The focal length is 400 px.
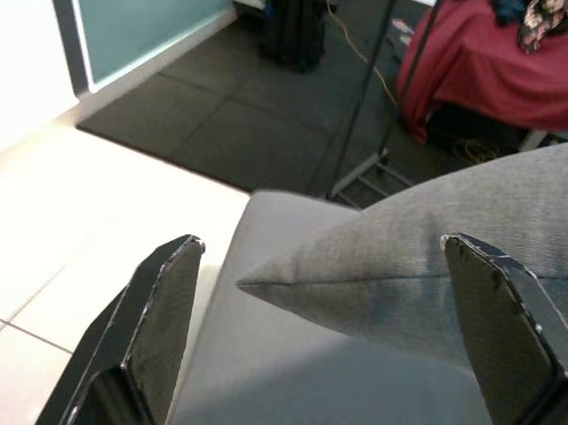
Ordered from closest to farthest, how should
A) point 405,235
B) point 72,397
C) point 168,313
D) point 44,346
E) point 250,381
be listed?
point 72,397 → point 168,313 → point 405,235 → point 250,381 → point 44,346

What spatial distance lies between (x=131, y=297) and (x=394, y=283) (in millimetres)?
112

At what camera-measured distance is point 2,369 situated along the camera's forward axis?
853 millimetres

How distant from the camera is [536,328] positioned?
0.233 feet

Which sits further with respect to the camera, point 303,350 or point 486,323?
point 303,350

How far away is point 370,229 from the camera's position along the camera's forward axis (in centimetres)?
18.8

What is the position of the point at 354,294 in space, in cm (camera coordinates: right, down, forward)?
(3.1, 3.6, 17.9)

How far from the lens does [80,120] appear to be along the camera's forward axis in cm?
134.4

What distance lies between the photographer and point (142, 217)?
113.7cm

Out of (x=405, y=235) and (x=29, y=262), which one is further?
(x=29, y=262)

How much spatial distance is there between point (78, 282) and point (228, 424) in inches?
25.89

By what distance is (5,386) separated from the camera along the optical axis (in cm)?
83.6

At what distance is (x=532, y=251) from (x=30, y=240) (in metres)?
1.151

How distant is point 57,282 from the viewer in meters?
0.978

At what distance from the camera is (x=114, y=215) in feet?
3.690

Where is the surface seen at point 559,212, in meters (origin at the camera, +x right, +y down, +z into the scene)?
(0.093, 0.000, 0.135)

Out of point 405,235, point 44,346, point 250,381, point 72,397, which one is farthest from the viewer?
point 44,346

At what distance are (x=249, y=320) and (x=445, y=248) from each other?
1.647ft

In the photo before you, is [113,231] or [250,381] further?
[113,231]

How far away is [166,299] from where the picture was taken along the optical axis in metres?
0.085

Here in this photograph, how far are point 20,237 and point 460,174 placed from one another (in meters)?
1.129

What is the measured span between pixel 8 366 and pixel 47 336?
8.2 centimetres

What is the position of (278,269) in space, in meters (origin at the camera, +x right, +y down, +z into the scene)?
(-0.003, 0.031, 0.225)
